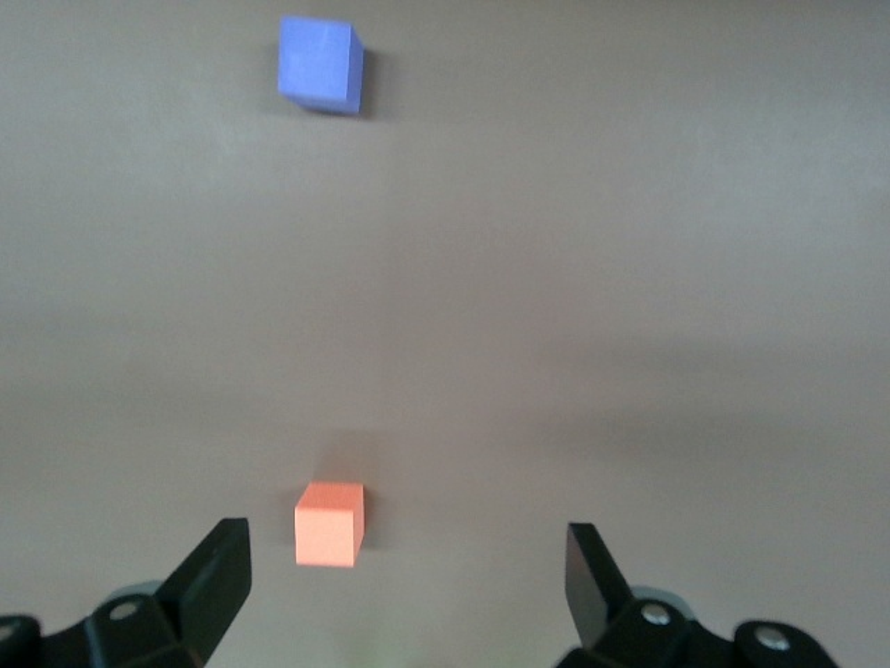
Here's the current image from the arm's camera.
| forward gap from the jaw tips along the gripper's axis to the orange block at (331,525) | 374 mm. |
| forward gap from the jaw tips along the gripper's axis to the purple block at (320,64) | 322 mm. |
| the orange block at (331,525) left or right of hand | Left. |
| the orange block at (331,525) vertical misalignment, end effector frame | 180 mm down. |
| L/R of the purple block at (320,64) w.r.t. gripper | Left. |
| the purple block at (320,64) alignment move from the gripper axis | 95 mm left and 255 mm up. |
